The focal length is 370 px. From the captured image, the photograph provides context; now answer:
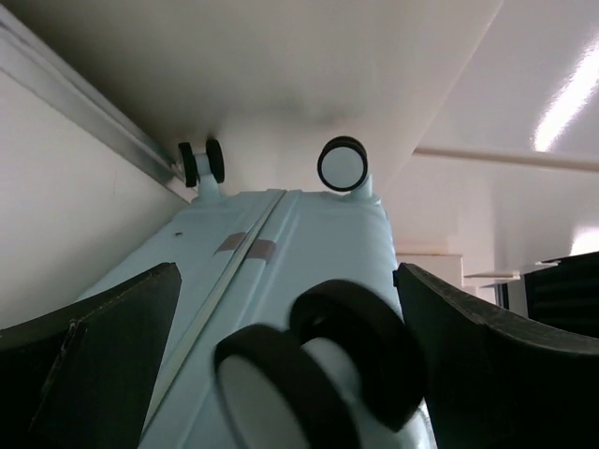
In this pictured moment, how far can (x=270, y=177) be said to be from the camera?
56.4 cm

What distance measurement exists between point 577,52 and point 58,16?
1.450 ft

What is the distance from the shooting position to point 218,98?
15.29 inches

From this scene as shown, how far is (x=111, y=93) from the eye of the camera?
14.91 inches

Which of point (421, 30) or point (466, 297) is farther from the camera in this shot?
point (421, 30)

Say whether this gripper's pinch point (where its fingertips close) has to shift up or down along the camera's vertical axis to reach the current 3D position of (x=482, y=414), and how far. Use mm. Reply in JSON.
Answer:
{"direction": "down", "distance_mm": 25}

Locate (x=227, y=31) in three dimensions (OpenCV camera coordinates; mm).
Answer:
(-62, -165, 301)

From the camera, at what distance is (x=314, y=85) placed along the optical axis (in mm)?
362

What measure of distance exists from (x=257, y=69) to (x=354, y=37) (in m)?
0.095

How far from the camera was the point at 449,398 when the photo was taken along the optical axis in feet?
0.325

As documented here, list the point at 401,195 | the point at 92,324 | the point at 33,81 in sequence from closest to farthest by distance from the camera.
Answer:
the point at 92,324, the point at 33,81, the point at 401,195

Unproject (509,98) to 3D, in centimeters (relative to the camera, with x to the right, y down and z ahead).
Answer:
(21.9, -13.8, 38.2)

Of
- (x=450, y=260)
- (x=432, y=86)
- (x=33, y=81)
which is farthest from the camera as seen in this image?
(x=450, y=260)

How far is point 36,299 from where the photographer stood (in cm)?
23.6

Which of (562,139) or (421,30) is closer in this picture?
(421,30)

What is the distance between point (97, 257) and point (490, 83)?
1.303 feet

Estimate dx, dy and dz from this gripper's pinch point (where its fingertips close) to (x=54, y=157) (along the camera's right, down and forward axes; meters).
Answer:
(-0.166, -0.066, 0.102)

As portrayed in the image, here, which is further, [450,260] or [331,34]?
[450,260]

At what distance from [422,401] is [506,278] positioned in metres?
1.831

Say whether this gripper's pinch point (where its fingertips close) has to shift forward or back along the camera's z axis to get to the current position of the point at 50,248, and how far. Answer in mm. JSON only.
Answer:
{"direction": "forward", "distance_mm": 98}

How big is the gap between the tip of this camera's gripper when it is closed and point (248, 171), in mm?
421

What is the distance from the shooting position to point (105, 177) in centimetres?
30.5

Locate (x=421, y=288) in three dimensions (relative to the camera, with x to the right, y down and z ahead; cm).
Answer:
(4.0, 1.9, 12.1)

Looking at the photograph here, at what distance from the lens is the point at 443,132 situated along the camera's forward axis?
44.5 cm

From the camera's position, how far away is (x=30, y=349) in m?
0.068

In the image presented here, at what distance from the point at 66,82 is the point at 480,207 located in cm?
64.7

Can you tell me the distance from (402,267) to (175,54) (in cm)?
29.6
